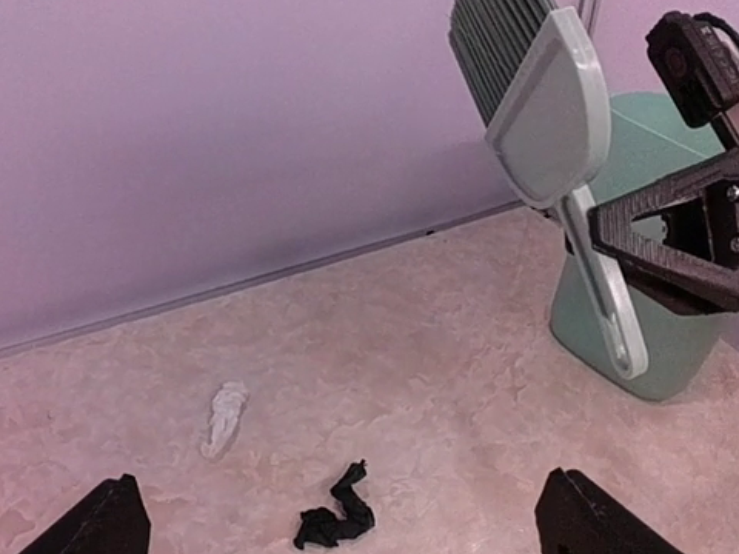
Prompt: To reach the green hand brush near (525, 54), how far do I go left or right, up or down, forward or back?
Response: Should be 7.4 cm right, 6.6 cm up and 14.2 cm forward.

Prompt: Does the white scrap near (231, 396) sit on the left-hand side of the gripper in this picture?
Response: Yes

Prompt: From the fingertips, how far forward (along the gripper axis) is the white scrap near (231, 396)?
Response: 27.8 cm ahead.

